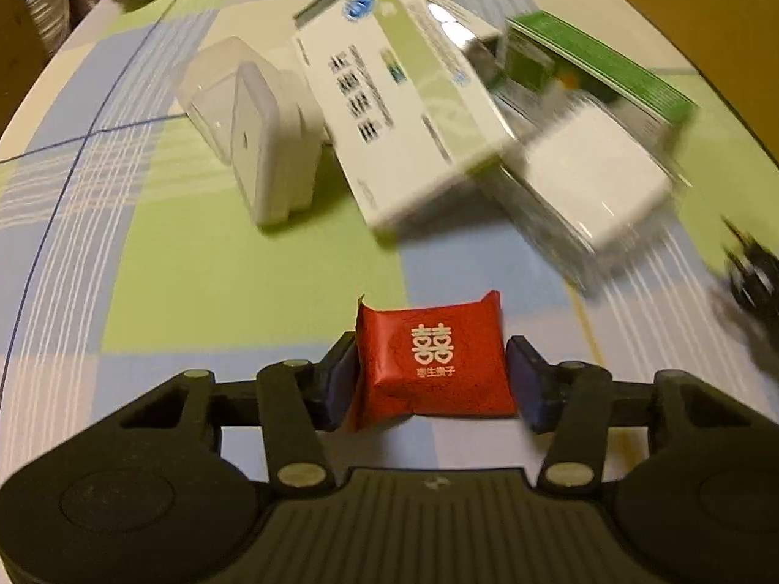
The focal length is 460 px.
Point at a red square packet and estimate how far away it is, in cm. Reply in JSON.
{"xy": [430, 362], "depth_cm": 14.6}
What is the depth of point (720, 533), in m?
0.04
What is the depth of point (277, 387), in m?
0.09
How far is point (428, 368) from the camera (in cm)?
14.5
